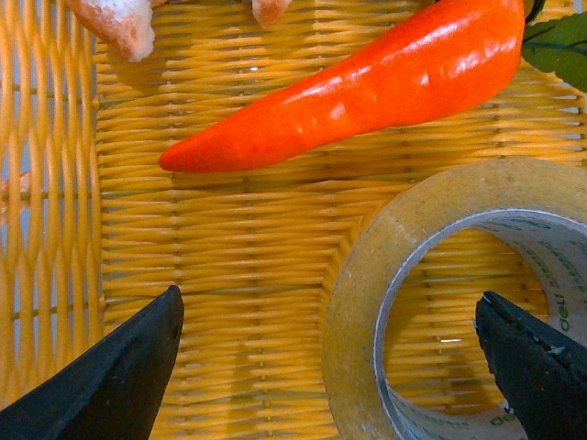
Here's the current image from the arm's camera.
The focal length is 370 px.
Estimate the camera's range to point (482,206). Answer in a sentence.
The range from the camera to point (482,206) is 0.101 m.
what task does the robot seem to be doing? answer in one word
grasping
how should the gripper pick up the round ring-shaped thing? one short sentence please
put one finger inside the hole and one outside, then pinch the rim.
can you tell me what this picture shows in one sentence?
two dark gripper fingers are reaching toward a roll of clear tape on a yellow woven surface, with a red chili pepper nearby.
Does the camera see point (254,284) from a shorter distance than the tape @ (359,291)? Return a boolean.
false
Taking 0.3 m as the threshold, is point (85,86) beyond it from the camera? Return a boolean.
false
How far back from the lens is point (420,216)? Answer in a sentence.
Judging by eye, point (420,216) is 0.101 m from the camera.
